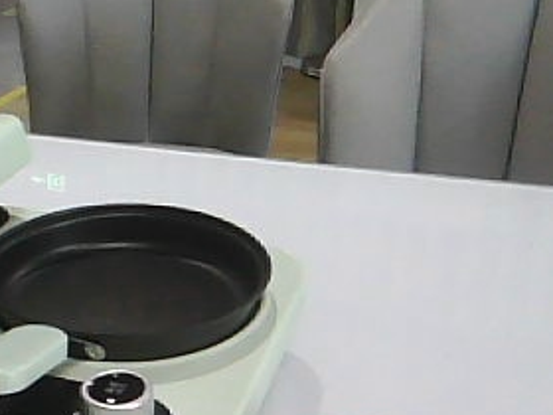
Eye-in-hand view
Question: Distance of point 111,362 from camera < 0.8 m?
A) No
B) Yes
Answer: B)

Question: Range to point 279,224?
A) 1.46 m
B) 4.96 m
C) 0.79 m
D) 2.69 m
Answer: C)

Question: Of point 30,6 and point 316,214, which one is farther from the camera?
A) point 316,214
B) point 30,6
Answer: B)

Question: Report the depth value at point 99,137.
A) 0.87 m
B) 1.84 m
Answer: B)

